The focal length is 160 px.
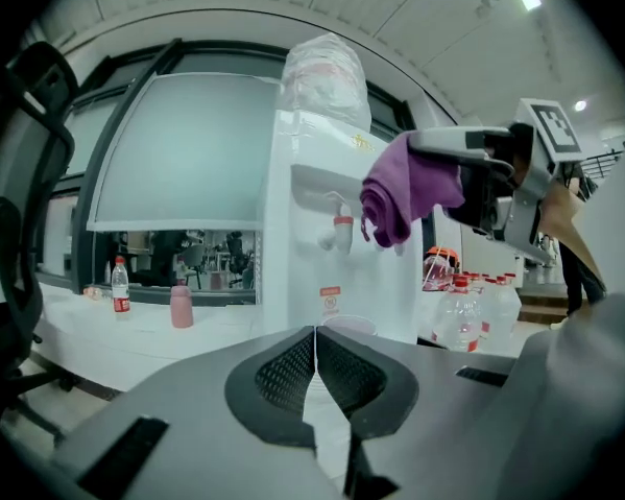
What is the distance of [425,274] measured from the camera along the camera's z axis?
3.429 ft

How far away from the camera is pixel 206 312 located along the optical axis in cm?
56.7

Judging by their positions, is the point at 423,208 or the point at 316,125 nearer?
the point at 423,208

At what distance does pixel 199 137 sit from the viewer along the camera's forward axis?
26.94 inches

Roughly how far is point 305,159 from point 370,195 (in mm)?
102

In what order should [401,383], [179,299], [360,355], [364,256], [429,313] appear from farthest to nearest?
[429,313] > [179,299] > [364,256] > [360,355] > [401,383]

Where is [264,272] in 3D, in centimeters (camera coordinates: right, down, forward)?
(-5.2, 2.5, 16.4)

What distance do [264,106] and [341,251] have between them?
1.218 metres

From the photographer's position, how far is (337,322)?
8.27 inches

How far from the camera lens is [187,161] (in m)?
0.668

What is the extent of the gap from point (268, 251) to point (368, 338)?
0.417ft

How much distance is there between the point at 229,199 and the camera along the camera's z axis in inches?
30.08

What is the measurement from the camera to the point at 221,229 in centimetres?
74.4

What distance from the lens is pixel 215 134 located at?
71.9cm

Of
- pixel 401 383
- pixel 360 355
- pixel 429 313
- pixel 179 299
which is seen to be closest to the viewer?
pixel 401 383

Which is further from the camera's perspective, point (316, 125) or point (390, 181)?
point (316, 125)

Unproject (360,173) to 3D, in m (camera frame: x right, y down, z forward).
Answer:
(0.070, -0.112, 0.213)

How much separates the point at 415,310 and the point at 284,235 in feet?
0.935

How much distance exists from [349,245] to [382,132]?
1634 mm

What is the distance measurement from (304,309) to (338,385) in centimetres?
13.5

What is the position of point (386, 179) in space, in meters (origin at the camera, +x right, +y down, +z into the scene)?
(0.065, -0.063, 0.125)

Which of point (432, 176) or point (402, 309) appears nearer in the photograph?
point (432, 176)

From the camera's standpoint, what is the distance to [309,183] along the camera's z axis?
0.209m
